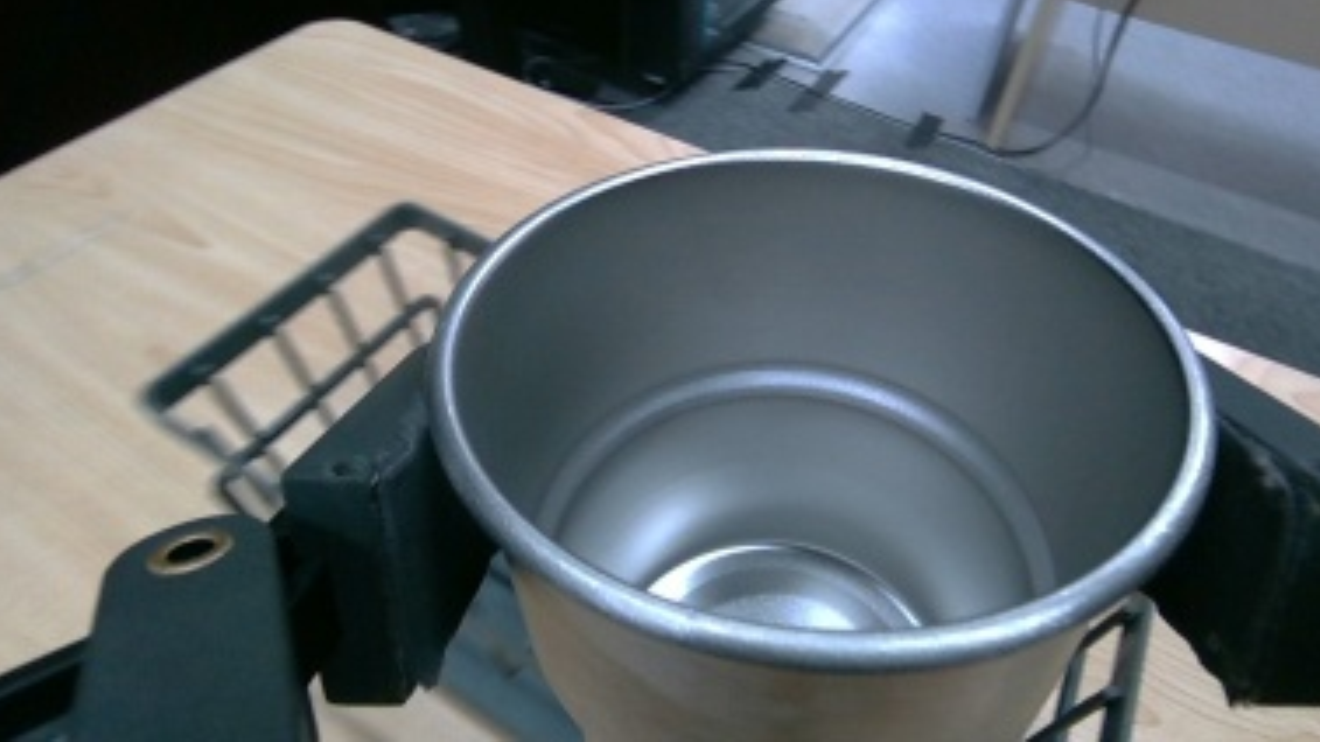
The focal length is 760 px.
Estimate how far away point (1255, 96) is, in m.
1.767
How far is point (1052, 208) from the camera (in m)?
1.469
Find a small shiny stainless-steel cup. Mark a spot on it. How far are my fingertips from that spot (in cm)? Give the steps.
Where the fingertips would meet: at (790, 365), depth ≈ 11.2 cm
Small shiny stainless-steel cup: at (821, 407), depth ≈ 11.4 cm
Ahead = object depth - fingertip depth = 11.4 - 11.2 = 0.2 cm
Right of the fingertips ≈ 0.5 cm
Down from the fingertips ≈ 0.6 cm
Total distance = sqrt(ahead^2 + right^2 + down^2) = sqrt(0.2^2 + 0.5^2 + 0.6^2) = 0.8 cm
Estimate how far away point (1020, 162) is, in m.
1.558
